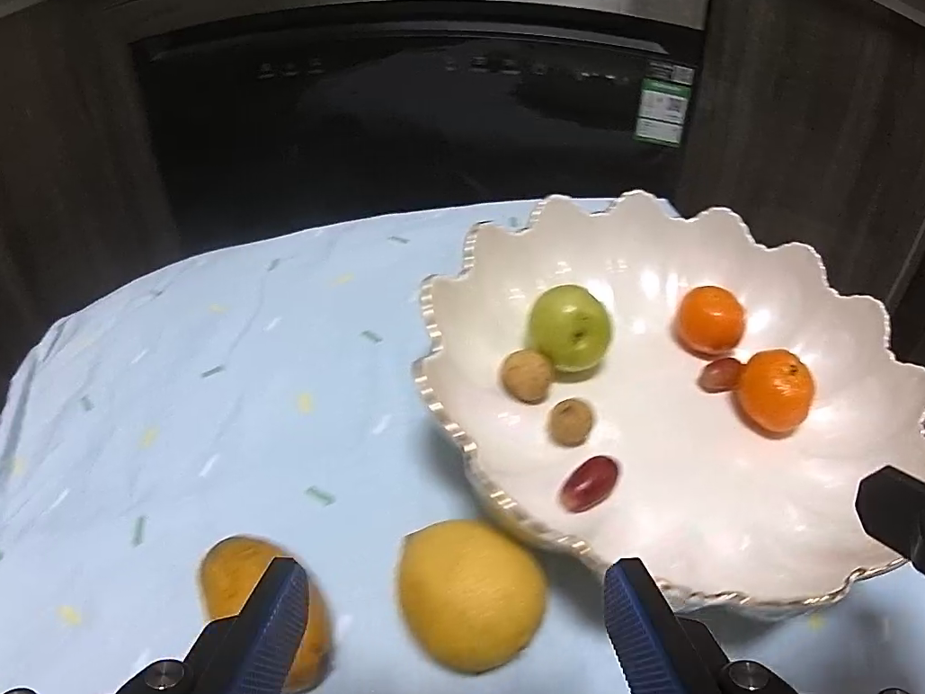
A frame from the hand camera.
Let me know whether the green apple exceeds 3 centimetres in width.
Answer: yes
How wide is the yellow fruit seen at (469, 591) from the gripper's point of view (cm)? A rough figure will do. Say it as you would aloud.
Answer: five centimetres
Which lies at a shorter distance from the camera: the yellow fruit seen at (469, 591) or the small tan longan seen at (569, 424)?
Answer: the yellow fruit
